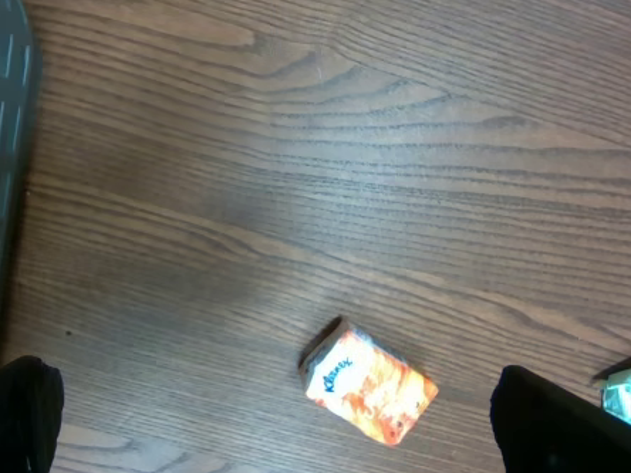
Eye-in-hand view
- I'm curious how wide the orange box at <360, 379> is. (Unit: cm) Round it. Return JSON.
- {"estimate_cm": 5}
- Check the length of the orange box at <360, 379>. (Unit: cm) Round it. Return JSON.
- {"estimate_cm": 8}
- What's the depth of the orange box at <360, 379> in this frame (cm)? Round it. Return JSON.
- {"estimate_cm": 29}
